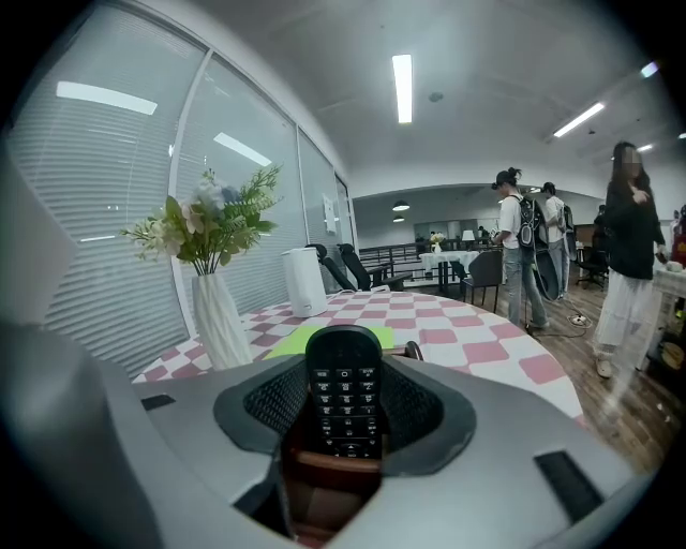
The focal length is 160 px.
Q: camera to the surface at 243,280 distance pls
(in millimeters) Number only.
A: 785
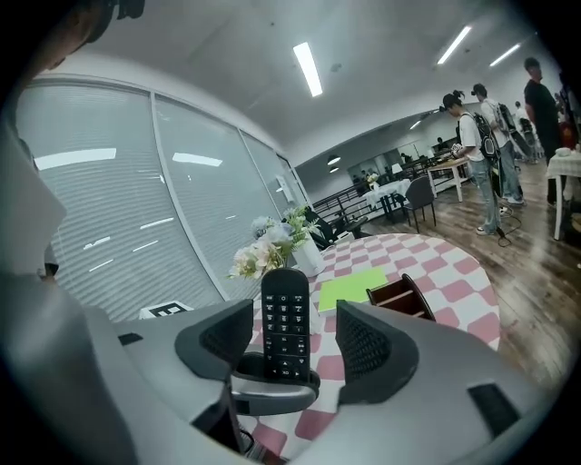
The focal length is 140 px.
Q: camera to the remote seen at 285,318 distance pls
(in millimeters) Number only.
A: 100
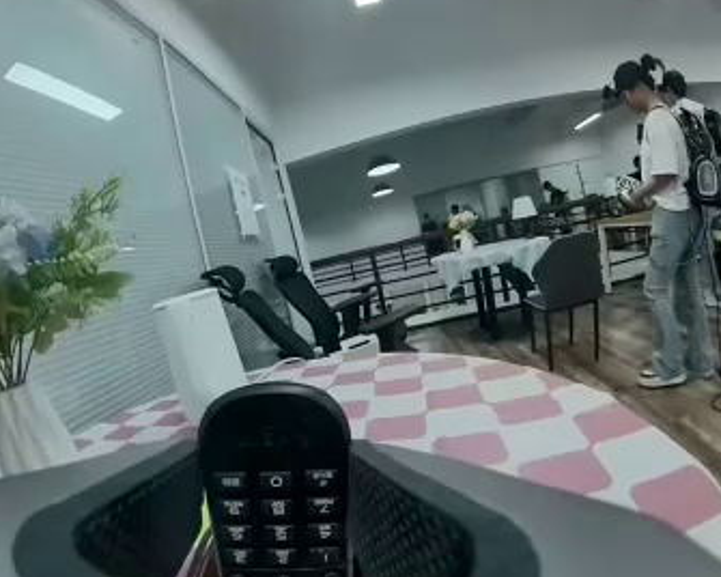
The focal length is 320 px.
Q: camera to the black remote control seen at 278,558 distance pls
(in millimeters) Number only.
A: 86
